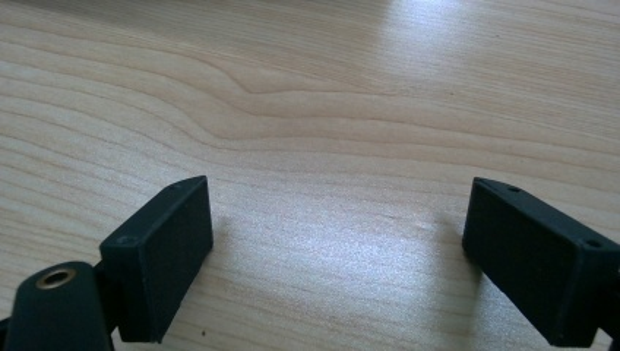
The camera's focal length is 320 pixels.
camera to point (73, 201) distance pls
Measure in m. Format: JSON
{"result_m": 0.110}

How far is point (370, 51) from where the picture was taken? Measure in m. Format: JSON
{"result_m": 0.146}

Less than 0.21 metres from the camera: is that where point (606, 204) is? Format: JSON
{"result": true}

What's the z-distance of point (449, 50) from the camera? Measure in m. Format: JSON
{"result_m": 0.147}

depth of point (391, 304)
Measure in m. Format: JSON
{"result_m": 0.094}

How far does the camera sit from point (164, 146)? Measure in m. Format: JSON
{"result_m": 0.121}

